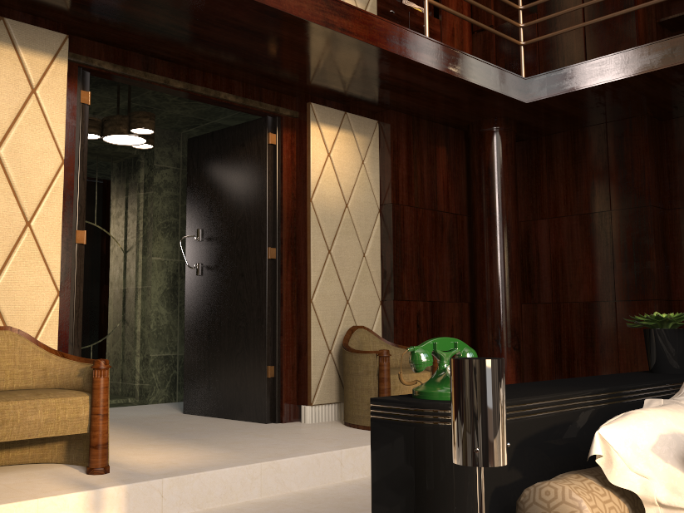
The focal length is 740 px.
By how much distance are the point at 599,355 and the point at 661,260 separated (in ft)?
2.44

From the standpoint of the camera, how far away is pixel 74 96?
11.2ft

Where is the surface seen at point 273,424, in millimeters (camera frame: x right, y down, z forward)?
(-388, 943, 4147)

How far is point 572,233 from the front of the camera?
5.24 meters

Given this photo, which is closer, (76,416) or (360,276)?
(76,416)

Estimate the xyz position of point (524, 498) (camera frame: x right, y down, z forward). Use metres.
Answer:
(0.36, 0.47, 1.46)

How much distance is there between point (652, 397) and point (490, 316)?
2.77 metres

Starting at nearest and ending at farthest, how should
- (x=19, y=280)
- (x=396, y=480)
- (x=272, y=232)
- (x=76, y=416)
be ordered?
(x=396, y=480)
(x=76, y=416)
(x=19, y=280)
(x=272, y=232)

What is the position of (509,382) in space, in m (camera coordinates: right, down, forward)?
(1.07, 0.80, 4.80)

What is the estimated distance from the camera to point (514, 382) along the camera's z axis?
4.81 meters

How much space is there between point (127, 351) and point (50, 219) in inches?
94.6

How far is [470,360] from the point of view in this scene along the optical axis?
128 centimetres

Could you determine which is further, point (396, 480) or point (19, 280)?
point (19, 280)

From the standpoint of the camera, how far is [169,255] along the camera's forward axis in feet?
17.8

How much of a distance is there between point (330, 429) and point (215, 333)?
1.01m

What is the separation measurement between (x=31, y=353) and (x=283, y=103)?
7.04ft

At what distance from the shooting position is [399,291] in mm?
4637

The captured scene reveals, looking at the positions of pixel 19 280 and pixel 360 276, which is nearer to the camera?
pixel 19 280

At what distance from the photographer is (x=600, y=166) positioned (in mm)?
5120

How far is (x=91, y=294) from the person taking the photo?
5297 millimetres

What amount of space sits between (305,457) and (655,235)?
2951 mm

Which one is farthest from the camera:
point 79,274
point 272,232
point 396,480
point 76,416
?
point 272,232

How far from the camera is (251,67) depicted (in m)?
3.92
